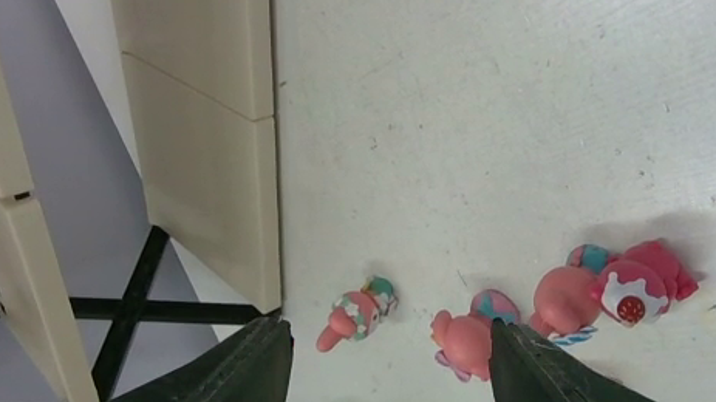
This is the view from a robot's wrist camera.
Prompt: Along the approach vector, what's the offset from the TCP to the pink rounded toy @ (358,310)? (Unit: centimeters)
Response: About 16.9 cm.

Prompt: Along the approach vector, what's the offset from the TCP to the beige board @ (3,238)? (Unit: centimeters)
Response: About 18.4 cm.

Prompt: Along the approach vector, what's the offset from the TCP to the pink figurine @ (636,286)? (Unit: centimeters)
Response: About 8.2 cm.

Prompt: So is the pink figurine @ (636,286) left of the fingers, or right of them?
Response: Pretty sure it's right.

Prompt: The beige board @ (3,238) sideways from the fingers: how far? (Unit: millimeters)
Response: About 284 mm to the left, I think.

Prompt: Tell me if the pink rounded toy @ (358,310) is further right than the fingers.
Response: no

